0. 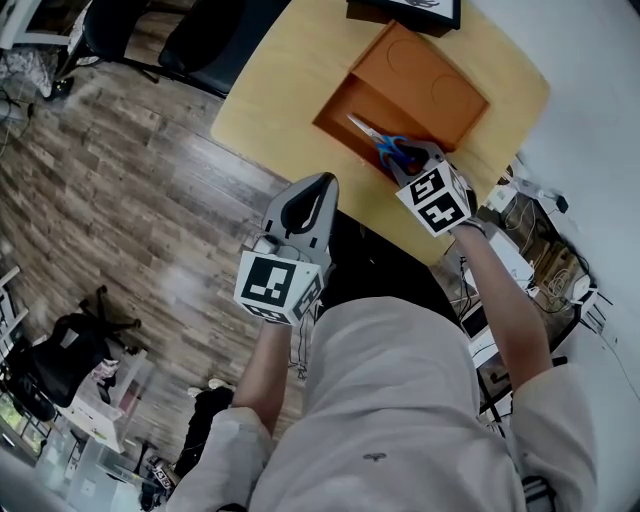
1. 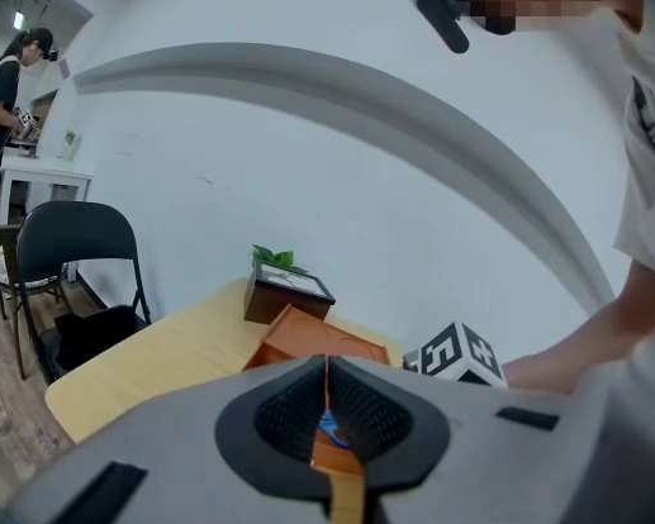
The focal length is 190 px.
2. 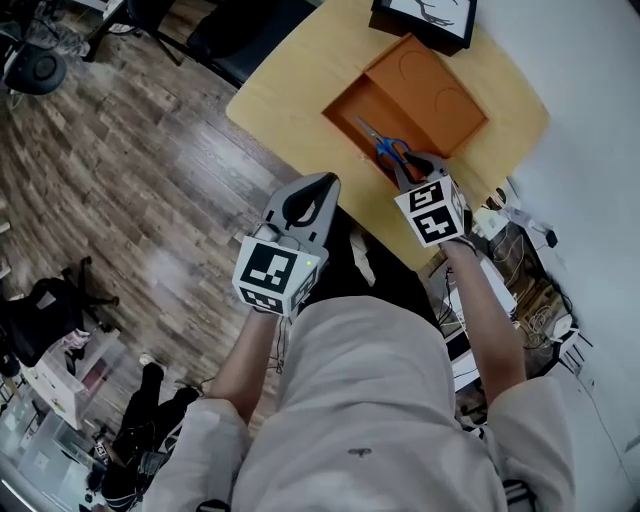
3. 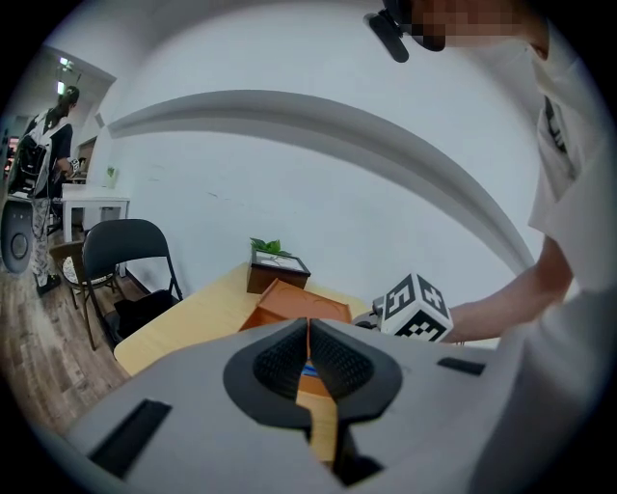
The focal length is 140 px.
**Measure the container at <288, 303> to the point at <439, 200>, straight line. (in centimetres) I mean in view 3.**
85.6 centimetres

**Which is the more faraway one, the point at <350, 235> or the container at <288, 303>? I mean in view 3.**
The point at <350, 235>

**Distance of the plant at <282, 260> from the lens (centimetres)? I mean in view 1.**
61.2 centimetres

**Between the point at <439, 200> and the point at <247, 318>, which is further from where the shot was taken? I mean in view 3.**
The point at <439, 200>

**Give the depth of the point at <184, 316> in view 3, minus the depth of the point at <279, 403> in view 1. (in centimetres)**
20.6 centimetres

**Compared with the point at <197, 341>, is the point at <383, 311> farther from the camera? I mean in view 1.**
Yep

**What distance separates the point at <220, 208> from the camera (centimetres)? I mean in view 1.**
65.5 centimetres

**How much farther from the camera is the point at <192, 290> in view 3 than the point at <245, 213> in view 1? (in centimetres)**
16.7 centimetres

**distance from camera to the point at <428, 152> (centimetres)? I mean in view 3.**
45.5 centimetres

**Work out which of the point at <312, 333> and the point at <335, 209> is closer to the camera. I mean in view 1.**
The point at <312, 333>

